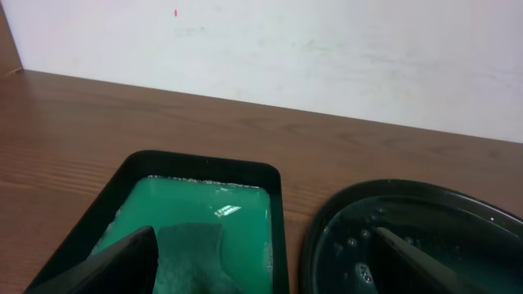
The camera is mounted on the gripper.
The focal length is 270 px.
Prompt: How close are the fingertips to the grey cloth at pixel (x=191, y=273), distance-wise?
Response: I'd put it at 15.5 cm.

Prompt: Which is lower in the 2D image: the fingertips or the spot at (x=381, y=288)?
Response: In the 2D image, the spot at (x=381, y=288) appears lower than the fingertips.

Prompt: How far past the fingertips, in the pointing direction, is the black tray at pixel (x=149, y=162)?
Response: 21.7 cm along the approach axis.

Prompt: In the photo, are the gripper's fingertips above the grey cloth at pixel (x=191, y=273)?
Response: Yes.

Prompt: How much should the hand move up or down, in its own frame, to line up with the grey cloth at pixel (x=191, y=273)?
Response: Move the gripper 11.9 cm down.

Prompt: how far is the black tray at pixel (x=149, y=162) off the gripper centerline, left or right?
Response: 14.2 cm to the left.

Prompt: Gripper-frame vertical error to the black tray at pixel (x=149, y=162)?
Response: The gripper should go 9.0 cm down.

